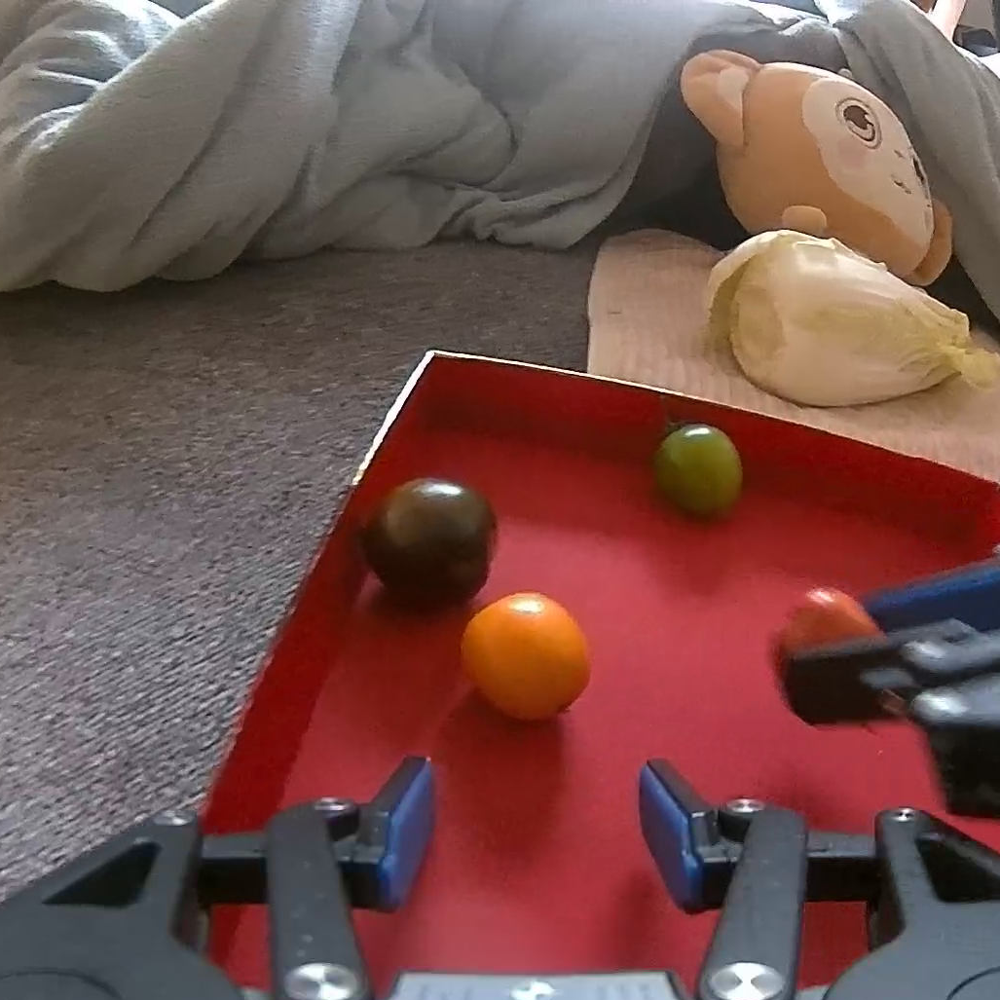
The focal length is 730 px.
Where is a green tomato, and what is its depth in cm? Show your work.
Pixel: (695, 463)
Endpoints: (661, 443), (738, 495)
Size in pixels = √((738 - 661)² + (495 - 443)²) = 93 px
Real size ≈ 3.3 cm
Distance = focal length × real size / size in pixels = 730 × 3.3 / 93 = 25.9 cm
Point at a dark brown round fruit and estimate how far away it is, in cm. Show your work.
Pixel: (429, 537)
Endpoints: (361, 542), (494, 542)
Size in pixels = 494 - 361 = 133 px
Real size ≈ 3.6 cm
Distance = focal length × real size / size in pixels = 730 × 3.6 / 133 = 19.8 cm
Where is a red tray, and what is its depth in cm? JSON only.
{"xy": [537, 872], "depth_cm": 16.1}
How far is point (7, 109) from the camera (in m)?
0.22
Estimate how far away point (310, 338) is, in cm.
32.6
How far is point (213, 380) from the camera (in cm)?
29.7
